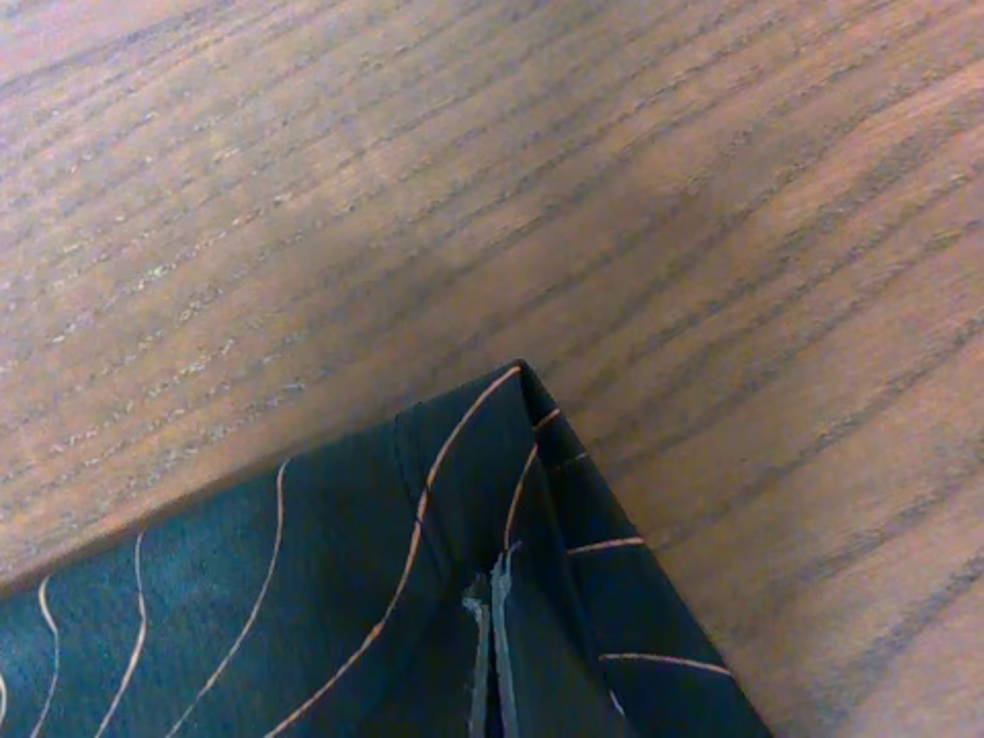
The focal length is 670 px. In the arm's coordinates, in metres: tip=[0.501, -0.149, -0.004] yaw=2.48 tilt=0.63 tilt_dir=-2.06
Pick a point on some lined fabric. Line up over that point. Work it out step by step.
Lined fabric: pixel (413, 591)
Spot straight below the gripper: (487, 607)
Offset right in the image ≈ -0.011 m
Offset up in the image ≈ 0.003 m
Image right, in the arm's axes = (cos(yaw), sin(yaw)) = (cos(2.48), sin(2.48)) = (-0.789, 0.614)
Image up, in the arm's axes = (-sin(yaw), cos(yaw)) = (-0.614, -0.789)
Move = offset right × image right + offset up × image up = -0.011 × (-0.789, 0.614) + 0.003 × (-0.614, -0.789) = (0.007, -0.009) m
Target = tip + move = (0.501, -0.149) + (0.007, -0.009) = (0.508, -0.158) m
Distance to move = √(0.007² + (-0.009)²) = 0.011 m
Already lined up (within 0.02 m)? 0.011 < 0.02, so yes
